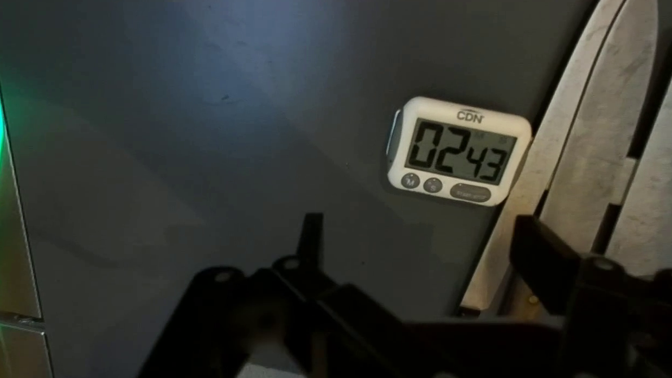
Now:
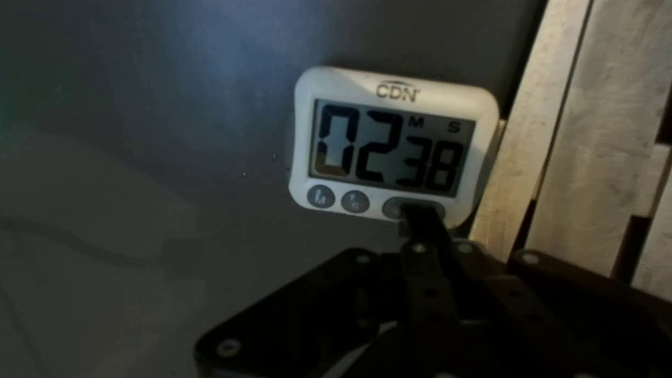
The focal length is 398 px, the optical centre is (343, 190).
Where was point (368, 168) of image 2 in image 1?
[444, 163]
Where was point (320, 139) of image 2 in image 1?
[415, 143]
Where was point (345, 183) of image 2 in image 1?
[427, 172]
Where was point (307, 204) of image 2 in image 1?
[400, 185]
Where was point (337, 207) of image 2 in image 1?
[419, 188]
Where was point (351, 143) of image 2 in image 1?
[435, 147]
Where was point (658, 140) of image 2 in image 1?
[628, 155]
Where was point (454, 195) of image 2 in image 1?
[497, 184]
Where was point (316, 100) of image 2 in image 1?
[418, 118]
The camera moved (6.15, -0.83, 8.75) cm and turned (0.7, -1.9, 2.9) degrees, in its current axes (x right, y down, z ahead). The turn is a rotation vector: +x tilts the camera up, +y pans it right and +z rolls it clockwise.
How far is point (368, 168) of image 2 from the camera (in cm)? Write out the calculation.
Match in image 1: (444, 163)
Lens distortion: small
With the camera's turn undone = (444, 163) rotated by (-0.7, 1.9, -2.9) degrees = (457, 162)
Shift in x = 457 - 368 = 89 px
Pixels from centre = 457 - 343 = 114 px
Depth = (focal length * move right - pixels from centre * move ahead) / shift = (398 * 6.15 - 114 * 8.75) / 89 = (2447.7 - 997.5) / 89 = 1450.2 / 89 = 16.3 cm
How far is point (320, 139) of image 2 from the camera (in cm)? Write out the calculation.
Match in image 1: (415, 143)
Lens distortion: small
With the camera's turn undone = (415, 143) rotated by (-0.7, 1.9, -2.9) degrees = (426, 144)
Shift in x = 426 - 320 = 106 px
Pixels from centre = 426 - 343 = 83 px
Depth = (focal length * move right - pixels from centre * move ahead) / shift = (398 * 6.15 - 83 * 8.75) / 106 = (2447.7 - 726.25) / 106 = 1721.45 / 106 = 16.2 cm
